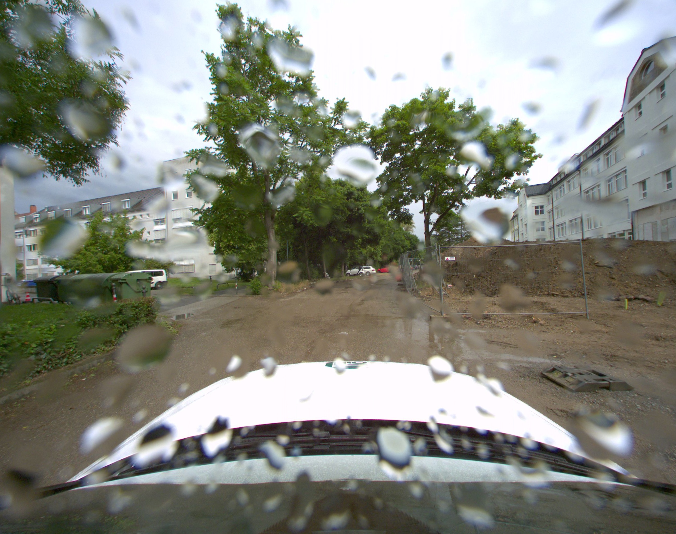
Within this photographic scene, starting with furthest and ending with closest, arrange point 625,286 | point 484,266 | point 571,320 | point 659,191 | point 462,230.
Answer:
point 462,230, point 659,191, point 484,266, point 625,286, point 571,320

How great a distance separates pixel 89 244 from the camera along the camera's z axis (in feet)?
90.3

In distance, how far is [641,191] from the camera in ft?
83.5

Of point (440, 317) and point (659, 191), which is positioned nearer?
point (440, 317)

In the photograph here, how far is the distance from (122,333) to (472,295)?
1244 centimetres

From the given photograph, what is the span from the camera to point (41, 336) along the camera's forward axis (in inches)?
134

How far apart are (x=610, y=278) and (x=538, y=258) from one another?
255 centimetres

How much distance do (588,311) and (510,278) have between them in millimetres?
4934

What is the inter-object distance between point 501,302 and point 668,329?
370cm

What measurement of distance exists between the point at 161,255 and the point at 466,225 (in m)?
69.8

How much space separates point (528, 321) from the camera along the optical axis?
20.7 feet

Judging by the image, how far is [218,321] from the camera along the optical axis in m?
7.44

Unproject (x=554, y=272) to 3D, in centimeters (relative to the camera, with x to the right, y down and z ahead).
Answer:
(873, 29, 1043)

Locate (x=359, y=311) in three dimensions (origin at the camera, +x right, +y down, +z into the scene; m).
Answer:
(0.57, 1.51, 8.49)

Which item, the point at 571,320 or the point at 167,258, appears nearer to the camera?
the point at 571,320

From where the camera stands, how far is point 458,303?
8983 mm

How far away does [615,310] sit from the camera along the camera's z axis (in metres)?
6.76

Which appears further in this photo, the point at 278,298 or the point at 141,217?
the point at 141,217

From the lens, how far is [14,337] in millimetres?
3149

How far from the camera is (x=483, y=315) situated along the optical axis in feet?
23.2

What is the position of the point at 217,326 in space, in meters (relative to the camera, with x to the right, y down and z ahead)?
(-3.28, 1.58, 6.61)

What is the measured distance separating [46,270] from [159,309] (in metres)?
73.8

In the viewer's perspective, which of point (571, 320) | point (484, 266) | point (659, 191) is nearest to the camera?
point (571, 320)
